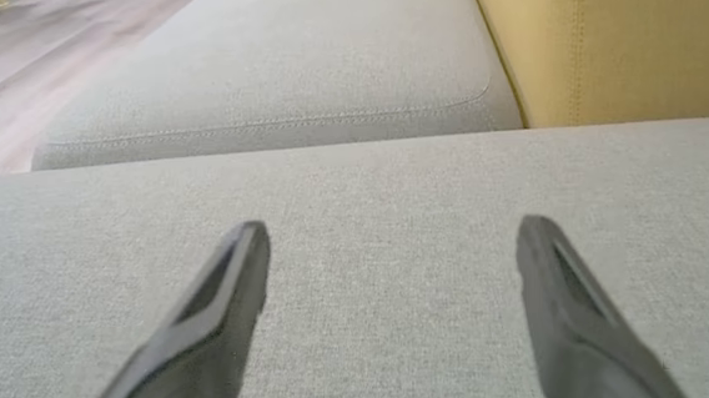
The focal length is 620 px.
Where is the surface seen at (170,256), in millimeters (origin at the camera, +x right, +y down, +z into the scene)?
(-105, 33, 357)

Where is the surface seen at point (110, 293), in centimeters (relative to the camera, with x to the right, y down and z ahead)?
(-13.1, 5.1, 33.6)

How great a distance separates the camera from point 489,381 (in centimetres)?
25.0

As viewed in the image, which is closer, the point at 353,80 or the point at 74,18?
the point at 353,80

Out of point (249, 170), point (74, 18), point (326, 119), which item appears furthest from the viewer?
point (74, 18)

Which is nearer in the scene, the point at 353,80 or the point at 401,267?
the point at 401,267

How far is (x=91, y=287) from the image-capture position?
1.126 ft

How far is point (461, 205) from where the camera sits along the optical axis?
36.6 centimetres

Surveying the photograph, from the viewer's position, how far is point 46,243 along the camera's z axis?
39.6 cm

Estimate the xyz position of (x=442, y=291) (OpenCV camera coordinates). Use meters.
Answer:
(0.043, 0.045, 0.299)

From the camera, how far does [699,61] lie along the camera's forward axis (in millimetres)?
524

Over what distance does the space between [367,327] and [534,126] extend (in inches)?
17.96

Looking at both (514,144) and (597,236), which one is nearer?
(597,236)

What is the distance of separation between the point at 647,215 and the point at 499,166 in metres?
0.104

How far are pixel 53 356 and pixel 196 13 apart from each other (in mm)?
834

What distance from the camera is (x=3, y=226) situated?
43.2 cm

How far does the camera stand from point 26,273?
366mm

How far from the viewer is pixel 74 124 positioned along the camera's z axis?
2.315 ft

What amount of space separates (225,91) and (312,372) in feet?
1.587

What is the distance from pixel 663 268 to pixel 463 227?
10.4 centimetres

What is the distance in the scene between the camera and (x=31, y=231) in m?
0.417

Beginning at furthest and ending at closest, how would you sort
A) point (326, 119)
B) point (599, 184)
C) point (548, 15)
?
point (326, 119), point (548, 15), point (599, 184)

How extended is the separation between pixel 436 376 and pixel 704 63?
0.430m
